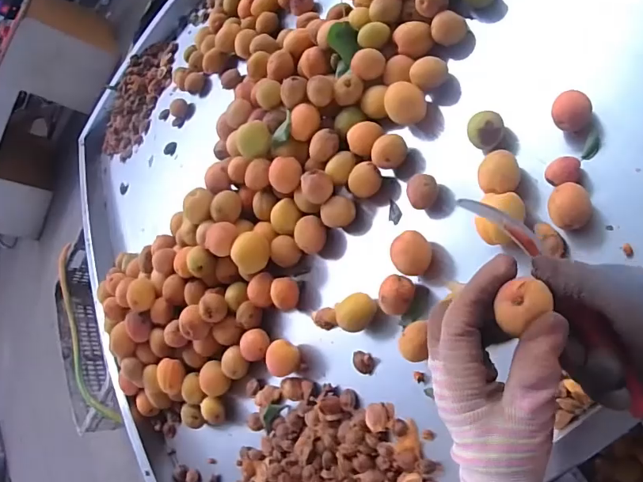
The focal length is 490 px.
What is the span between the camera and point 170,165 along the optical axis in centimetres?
82.3

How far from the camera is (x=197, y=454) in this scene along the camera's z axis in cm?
64.1

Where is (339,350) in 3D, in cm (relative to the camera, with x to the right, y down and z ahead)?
(1.7, 11.3, 50.3)

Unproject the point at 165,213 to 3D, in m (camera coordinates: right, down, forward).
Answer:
(-0.273, -0.050, 0.804)

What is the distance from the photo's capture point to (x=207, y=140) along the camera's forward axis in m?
0.785

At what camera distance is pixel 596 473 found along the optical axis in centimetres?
59.7

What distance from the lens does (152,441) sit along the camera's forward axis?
68.1 cm

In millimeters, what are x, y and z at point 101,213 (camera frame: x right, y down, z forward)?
(-482, -66, 967)

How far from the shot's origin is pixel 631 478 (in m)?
0.537

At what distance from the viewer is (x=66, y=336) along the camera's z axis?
4.844 ft

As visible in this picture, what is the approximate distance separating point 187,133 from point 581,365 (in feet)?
2.422

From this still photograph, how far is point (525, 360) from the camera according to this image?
0.719ft

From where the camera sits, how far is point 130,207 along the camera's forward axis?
89.5 centimetres
